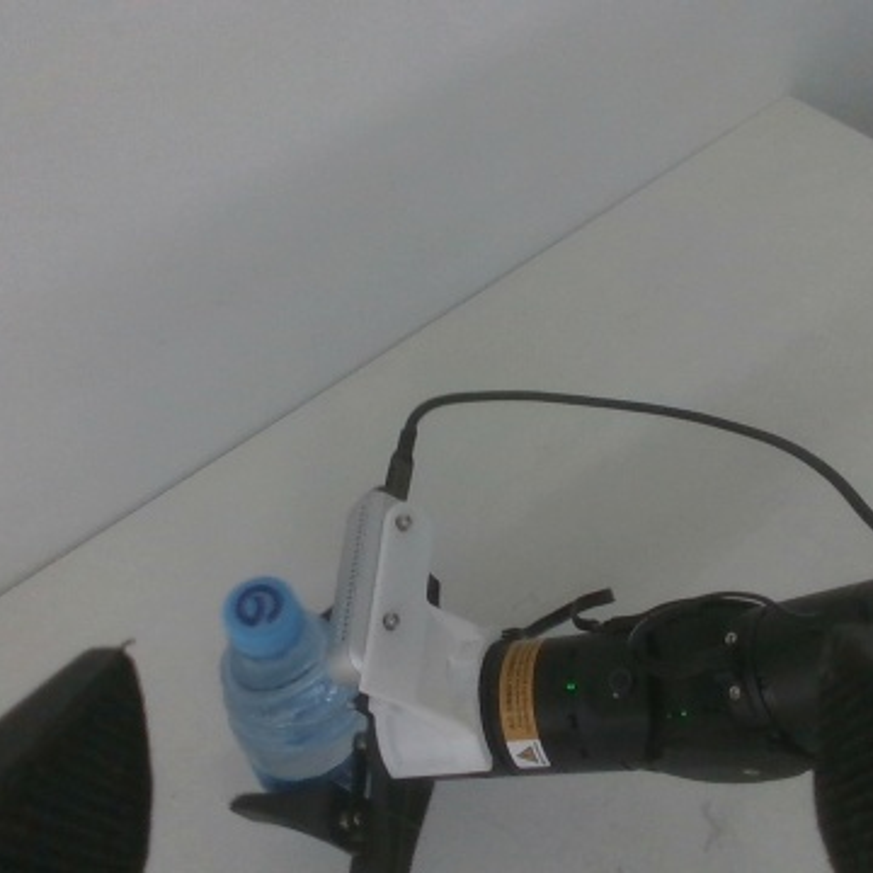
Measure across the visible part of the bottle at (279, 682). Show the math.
True span ≈ 4.5 cm
Edge pixels: (225, 696), (331, 669)
Span in pixels = √((331 − 225)² + (696 − 669)²) = 109 px
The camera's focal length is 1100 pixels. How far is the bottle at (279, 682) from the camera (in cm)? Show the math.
Distance = focal length × true span / span in pixels = 1100 × 4.5 / 109 = 45.4 cm
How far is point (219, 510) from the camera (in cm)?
69.8
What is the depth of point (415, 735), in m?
0.45
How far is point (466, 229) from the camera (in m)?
0.75
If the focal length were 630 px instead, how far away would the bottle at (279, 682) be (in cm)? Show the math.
Distance = focal length × true span / span in pixels = 630 × 4.5 / 109 = 26.0 cm
